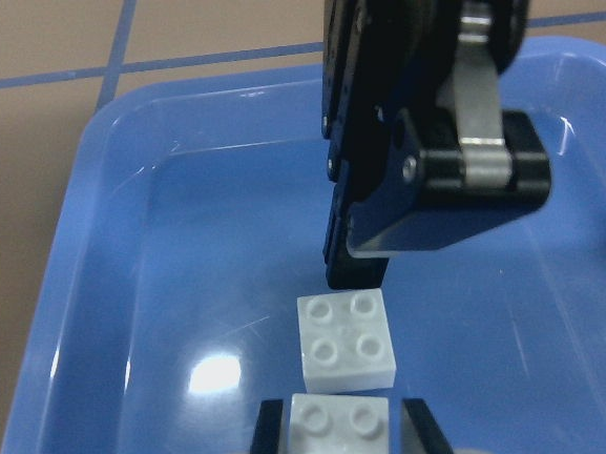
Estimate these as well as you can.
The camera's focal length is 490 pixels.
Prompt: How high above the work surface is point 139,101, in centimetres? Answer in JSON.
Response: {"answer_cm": 3.2}

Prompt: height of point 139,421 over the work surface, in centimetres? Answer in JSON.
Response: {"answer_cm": 0.0}

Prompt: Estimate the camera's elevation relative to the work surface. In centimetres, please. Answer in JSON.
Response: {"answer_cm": 18.3}

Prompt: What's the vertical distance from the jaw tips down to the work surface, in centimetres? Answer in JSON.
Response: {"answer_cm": 1.8}

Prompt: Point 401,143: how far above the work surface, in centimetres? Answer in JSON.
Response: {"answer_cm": 11.1}

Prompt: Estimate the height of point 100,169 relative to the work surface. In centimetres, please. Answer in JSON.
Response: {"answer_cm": 2.9}

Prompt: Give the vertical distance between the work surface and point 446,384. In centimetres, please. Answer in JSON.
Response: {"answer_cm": 0.0}

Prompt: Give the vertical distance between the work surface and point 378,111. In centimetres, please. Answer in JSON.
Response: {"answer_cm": 10.0}

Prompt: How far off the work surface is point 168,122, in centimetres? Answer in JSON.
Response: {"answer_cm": 2.1}

